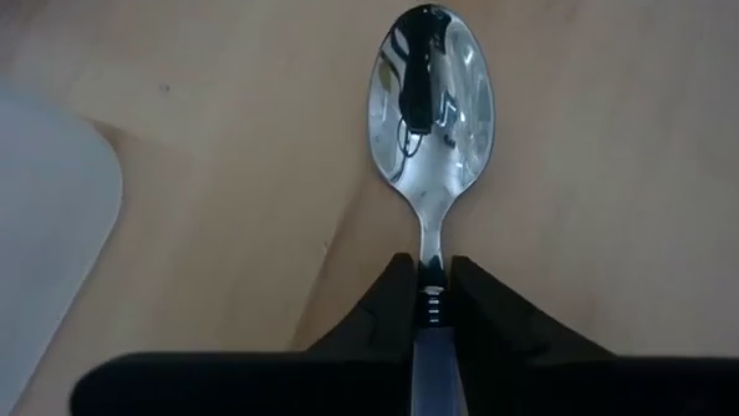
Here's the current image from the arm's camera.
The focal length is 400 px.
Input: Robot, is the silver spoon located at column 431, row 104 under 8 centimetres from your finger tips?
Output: yes
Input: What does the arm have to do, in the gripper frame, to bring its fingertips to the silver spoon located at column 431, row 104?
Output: 0.3 centimetres to the left / 4.6 centimetres up / 0.5 centimetres forward
